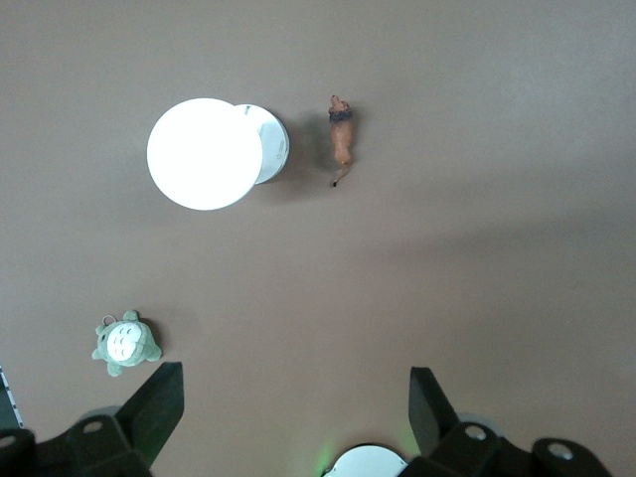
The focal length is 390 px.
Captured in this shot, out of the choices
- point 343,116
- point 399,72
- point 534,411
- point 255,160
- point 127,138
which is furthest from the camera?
point 534,411

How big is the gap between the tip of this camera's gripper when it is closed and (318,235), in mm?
474

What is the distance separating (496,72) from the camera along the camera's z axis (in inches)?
22.21

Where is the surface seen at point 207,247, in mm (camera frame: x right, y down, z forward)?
(-192, 9, 648)

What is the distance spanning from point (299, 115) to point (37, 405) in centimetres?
73.7

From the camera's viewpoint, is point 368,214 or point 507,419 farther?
point 507,419

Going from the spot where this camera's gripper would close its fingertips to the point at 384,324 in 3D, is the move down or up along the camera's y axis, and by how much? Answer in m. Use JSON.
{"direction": "down", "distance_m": 0.078}

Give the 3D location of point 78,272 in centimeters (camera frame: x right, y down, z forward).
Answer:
(-42.6, 5.3, 67.0)

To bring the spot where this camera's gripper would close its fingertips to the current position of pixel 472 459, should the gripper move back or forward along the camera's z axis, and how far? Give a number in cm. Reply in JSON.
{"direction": "back", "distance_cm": 7.0}

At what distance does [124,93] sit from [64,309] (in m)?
0.396

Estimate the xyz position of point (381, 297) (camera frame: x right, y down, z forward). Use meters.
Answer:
(0.101, 0.093, 0.651)

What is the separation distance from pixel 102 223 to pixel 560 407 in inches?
33.93

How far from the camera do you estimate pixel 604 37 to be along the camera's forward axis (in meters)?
0.547

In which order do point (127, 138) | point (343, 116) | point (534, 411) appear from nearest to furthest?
point (343, 116) → point (127, 138) → point (534, 411)

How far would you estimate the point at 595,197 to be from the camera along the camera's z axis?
59.6 centimetres

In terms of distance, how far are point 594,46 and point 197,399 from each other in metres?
0.866

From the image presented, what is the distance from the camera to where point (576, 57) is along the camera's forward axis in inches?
21.82

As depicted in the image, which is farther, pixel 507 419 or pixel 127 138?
pixel 507 419

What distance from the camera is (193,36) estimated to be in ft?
1.885

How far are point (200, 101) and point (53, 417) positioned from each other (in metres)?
0.715

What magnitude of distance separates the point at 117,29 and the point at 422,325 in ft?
2.211

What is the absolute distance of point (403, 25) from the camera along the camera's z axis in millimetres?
558

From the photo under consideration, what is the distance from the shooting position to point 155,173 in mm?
388

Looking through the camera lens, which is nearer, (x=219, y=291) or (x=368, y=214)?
(x=368, y=214)

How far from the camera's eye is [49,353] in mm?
708

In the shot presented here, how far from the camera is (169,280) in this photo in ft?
2.180

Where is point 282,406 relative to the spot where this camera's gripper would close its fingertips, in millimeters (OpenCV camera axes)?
(-61, 241, 545)
